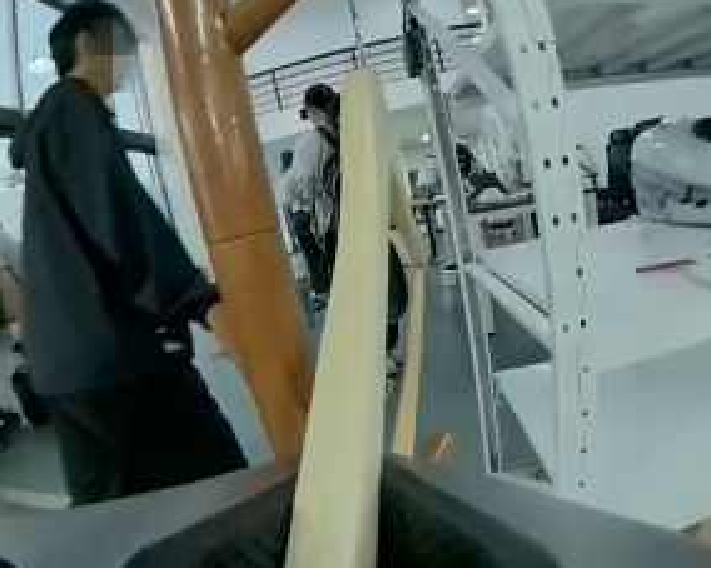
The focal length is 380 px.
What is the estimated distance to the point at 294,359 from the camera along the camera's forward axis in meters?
0.15

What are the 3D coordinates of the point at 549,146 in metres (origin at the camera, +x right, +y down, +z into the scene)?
(0.195, -0.136, 0.340)

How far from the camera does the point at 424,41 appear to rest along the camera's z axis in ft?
2.57

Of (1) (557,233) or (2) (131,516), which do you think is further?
(1) (557,233)

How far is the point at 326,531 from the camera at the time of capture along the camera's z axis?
0.08m

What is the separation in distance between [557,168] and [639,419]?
682 mm

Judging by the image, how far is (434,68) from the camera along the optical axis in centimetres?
81.8

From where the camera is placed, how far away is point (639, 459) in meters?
0.60

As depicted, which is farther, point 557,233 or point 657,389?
point 657,389

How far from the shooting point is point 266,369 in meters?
0.15

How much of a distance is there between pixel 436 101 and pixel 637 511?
940mm

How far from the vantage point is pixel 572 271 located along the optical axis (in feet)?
1.21

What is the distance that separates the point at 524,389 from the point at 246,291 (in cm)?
96.3

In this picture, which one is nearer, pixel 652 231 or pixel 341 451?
pixel 341 451

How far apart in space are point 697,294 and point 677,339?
3.55 inches

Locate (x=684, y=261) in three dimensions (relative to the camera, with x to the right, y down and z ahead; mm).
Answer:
(534, -30, 500)

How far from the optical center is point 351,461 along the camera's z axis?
84 mm
